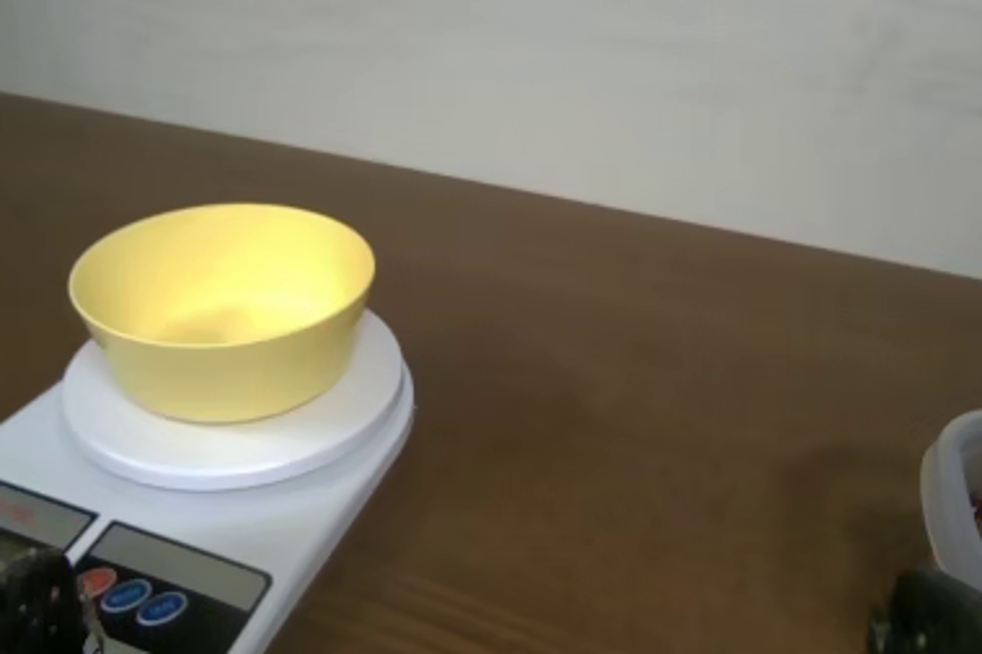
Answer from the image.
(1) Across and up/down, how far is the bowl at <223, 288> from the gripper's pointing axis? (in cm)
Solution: The sideways and vertical offset from the gripper's axis to the bowl at <223, 288> is 12.7 cm to the left and 8.9 cm down.
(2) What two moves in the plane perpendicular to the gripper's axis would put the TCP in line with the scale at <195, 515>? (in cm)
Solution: Go 10.8 cm to the left and 12.9 cm down.
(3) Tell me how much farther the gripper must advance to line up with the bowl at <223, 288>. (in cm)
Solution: About 28.7 cm, forward only.
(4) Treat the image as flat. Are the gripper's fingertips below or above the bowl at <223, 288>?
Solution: In the image, the gripper's fingertips are below the bowl at <223, 288>.
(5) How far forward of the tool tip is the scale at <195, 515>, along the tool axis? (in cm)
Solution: It's 17.2 cm.
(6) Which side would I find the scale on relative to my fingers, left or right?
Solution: For the scale, it's left.
